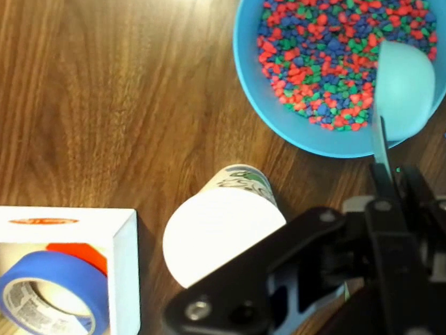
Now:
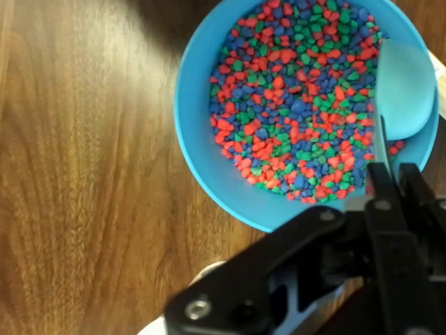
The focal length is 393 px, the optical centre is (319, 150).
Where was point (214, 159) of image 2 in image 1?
[255, 75]
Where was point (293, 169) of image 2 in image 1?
[319, 97]
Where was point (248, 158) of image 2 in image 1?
[283, 80]
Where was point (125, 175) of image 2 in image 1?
[169, 74]
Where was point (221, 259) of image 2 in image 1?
[241, 163]
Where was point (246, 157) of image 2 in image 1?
[282, 79]
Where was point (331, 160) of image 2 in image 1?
[352, 96]
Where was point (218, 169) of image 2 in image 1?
[257, 84]
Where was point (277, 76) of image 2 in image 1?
[322, 14]
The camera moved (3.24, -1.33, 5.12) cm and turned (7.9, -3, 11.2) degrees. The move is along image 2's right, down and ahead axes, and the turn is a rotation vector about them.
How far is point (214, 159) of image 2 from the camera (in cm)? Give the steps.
In image 1: (255, 75)
Lens distortion: small
With the camera's turn undone = (255, 75) rotated by (-7.9, 3, -11.2) degrees = (269, 142)
Shift in x = 269 - 214 = 55 px
Pixels from centre = 269 - 319 = -50 px
Depth = (focal length × move right - pixels from centre × move ahead) / shift = (393 × 3.24 - (-50) × 5.12) / 55 = (1273.32 - (-256)) / 55 = 1529.32 / 55 = 27.8 cm
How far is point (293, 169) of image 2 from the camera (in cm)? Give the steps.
In image 1: (319, 97)
Lens distortion: small
With the camera's turn undone = (319, 97) rotated by (-7.9, 3, -11.2) degrees = (334, 150)
Shift in x = 334 - 293 = 41 px
Pixels from centre = 334 - 319 = 15 px
Depth = (focal length × move right - pixels from centre × move ahead) / shift = (393 × 3.24 - 15 × 5.12) / 41 = (1273.32 - 76.8) / 41 = 1196.52 / 41 = 29.2 cm
